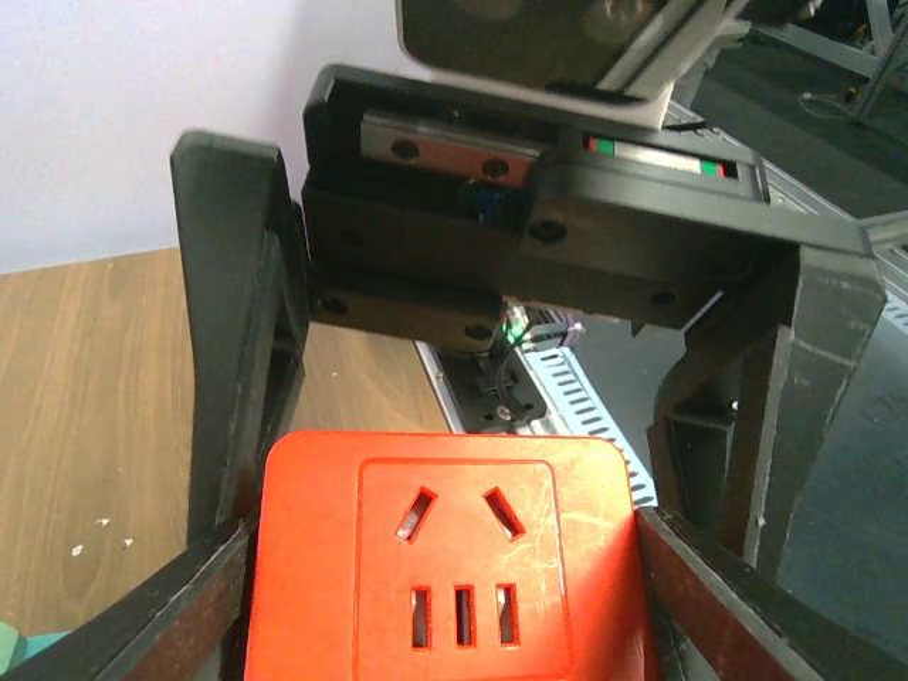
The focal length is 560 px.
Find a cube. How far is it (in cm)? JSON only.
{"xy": [447, 554], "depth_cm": 8.2}
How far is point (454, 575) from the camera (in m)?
0.080
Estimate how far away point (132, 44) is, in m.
0.509
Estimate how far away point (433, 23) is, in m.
0.083
